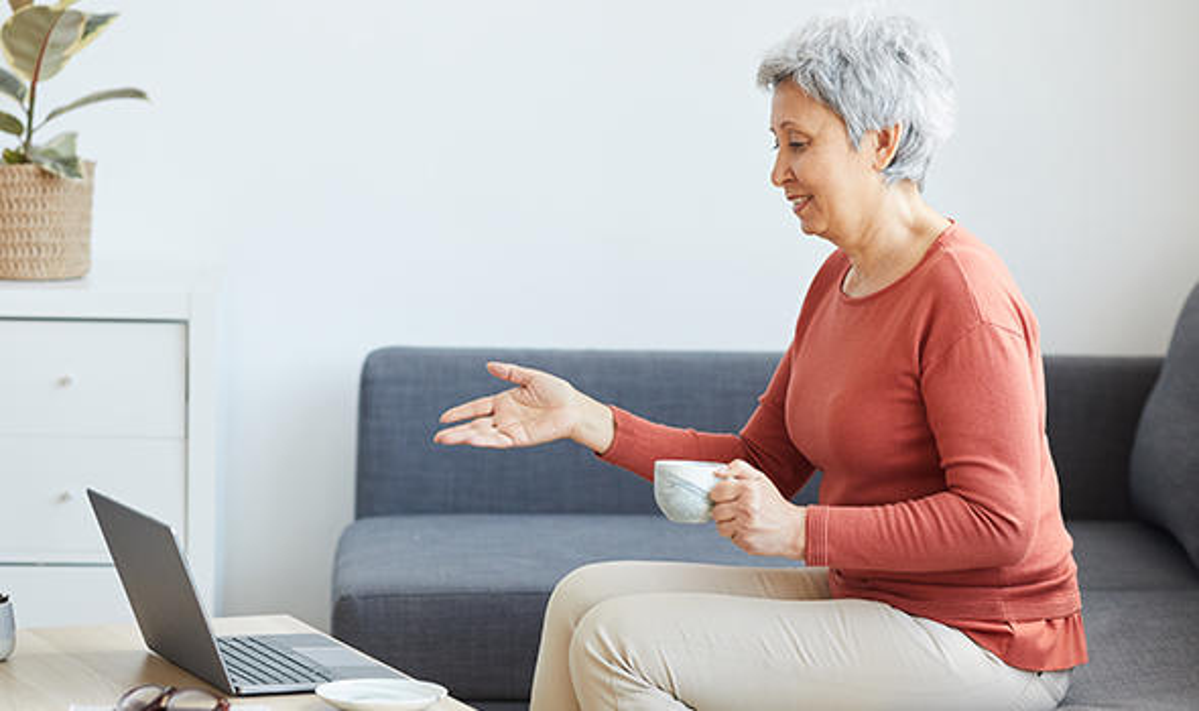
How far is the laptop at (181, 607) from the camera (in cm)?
364.9
